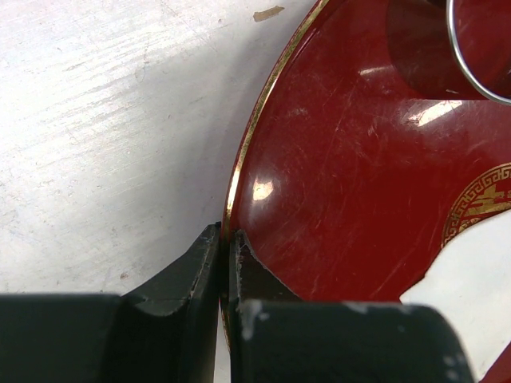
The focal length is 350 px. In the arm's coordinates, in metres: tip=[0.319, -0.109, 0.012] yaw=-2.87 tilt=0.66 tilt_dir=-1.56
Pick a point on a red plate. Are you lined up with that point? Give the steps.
Red plate: at (377, 167)
Spot straight below the gripper: (224, 232)
Offset right in the picture: about 0.073 m
Offset up in the picture: about 0.026 m
Picture right, in the arm's axes = (cos(yaw), sin(yaw)) = (cos(-2.87), sin(-2.87)) = (-0.963, -0.268)
Picture up, in the arm's axes = (-sin(yaw), cos(yaw)) = (0.268, -0.963)
Move = offset right * picture right + offset up * picture up = 0.073 * (-0.963, -0.268) + 0.026 * (0.268, -0.963) = (-0.063, -0.045) m
Goal = tip + move = (0.319, -0.109) + (-0.063, -0.045) = (0.256, -0.154) m
Length of the move = sqrt((-0.063)^2 + (-0.045)^2) = 0.077 m
Lined up (within 0.02 m)? 0.077 >= 0.02, so no
